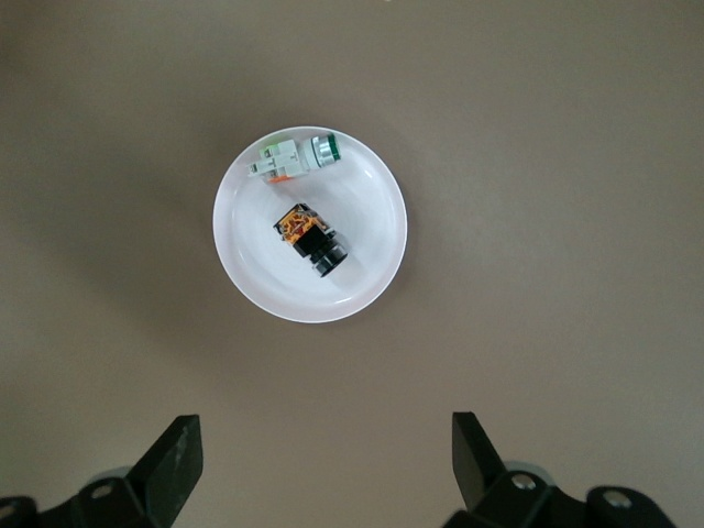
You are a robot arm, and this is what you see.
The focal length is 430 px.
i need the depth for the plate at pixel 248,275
~0.424 m.
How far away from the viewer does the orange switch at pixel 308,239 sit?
~0.389 m.
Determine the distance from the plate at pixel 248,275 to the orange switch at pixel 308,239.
~0.081 m.
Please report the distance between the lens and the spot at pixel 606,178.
~0.381 m.
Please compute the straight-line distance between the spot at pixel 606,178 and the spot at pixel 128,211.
~0.461 m.
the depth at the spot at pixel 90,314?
~0.456 m.
